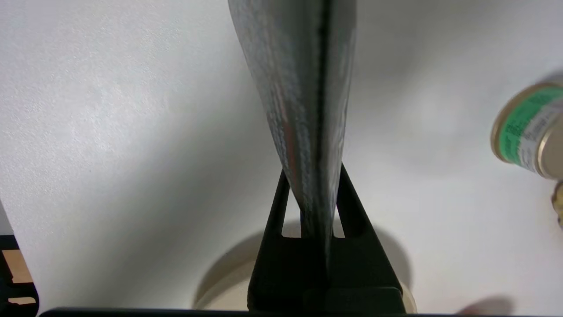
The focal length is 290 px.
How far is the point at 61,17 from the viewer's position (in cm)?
15.0

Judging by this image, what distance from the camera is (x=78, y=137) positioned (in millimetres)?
175

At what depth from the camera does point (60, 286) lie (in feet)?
0.703

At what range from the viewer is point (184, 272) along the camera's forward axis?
23.4 cm

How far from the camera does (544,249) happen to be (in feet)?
1.063

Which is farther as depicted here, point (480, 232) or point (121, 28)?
point (480, 232)

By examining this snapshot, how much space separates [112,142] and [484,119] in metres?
0.279

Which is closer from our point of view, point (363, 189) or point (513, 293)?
point (363, 189)

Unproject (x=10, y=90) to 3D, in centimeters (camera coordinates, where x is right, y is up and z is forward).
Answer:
(-15.2, 4.0, 15.8)

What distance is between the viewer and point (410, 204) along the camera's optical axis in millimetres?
254

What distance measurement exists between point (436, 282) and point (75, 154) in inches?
13.81

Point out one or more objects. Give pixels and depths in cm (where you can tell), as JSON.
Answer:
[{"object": "tube", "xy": [304, 101]}, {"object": "green-sided tin", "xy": [528, 130], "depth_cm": 21.1}]

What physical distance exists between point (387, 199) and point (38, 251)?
0.267 m

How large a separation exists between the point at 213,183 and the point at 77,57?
0.110 m

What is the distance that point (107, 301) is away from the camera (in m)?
0.229

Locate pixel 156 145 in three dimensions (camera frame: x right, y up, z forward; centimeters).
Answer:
(-8.3, 1.1, 18.7)

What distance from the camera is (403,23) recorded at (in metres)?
0.188
